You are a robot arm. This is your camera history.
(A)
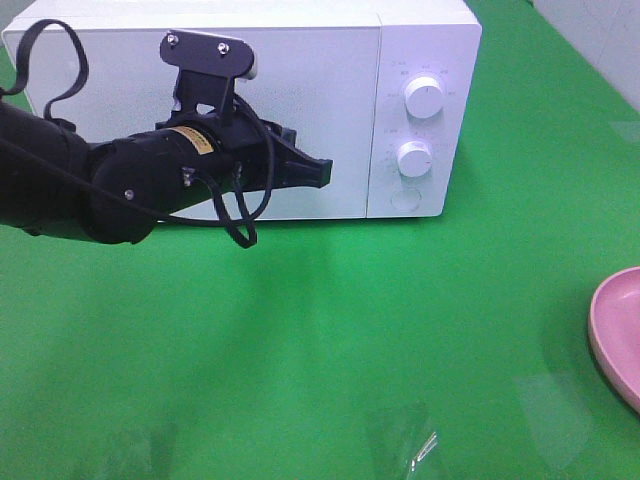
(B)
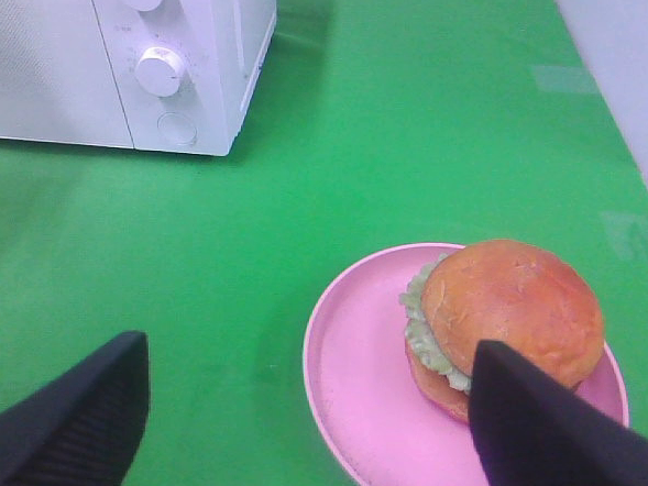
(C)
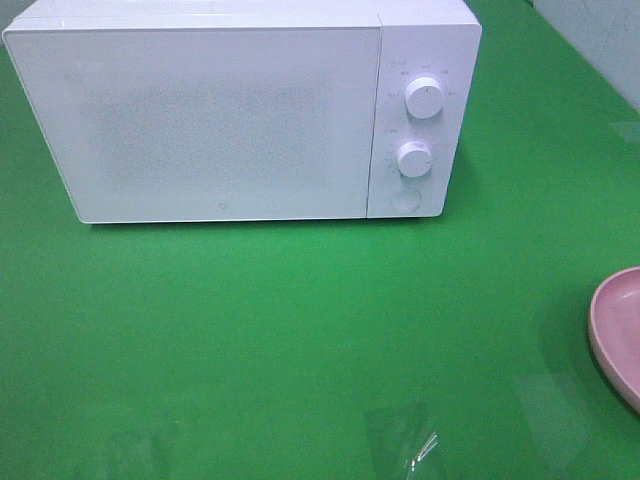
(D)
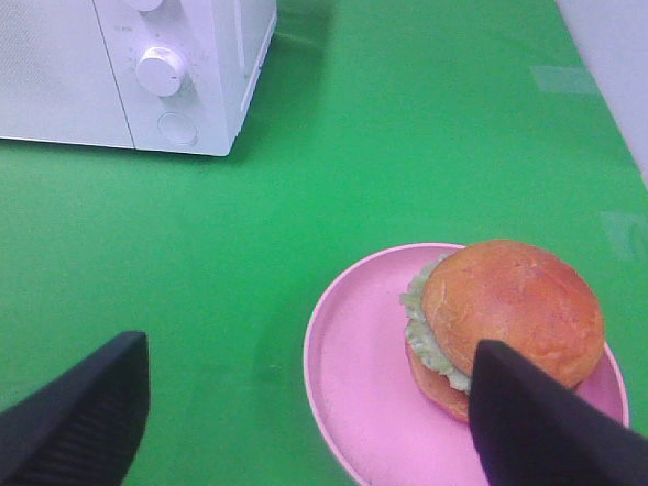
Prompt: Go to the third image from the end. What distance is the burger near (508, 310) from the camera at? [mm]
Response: 315 mm or so.

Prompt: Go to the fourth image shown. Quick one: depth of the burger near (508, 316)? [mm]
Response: 314 mm.

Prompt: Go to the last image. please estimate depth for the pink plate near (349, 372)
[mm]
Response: The camera is 384 mm from the pink plate near (349, 372).

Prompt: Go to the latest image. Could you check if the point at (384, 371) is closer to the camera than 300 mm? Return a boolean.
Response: False

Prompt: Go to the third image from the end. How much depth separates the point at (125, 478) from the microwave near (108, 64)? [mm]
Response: 110 mm behind.

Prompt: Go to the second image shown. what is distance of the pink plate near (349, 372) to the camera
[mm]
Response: Estimated at 384 mm.

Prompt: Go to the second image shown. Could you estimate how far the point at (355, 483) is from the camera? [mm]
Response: About 339 mm from the camera.

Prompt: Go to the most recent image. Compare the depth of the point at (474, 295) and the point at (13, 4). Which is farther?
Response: The point at (13, 4) is the farther one.

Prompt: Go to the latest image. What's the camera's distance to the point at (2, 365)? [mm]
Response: Close to 388 mm.

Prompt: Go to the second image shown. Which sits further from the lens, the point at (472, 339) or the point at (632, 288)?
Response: Farther: the point at (632, 288)

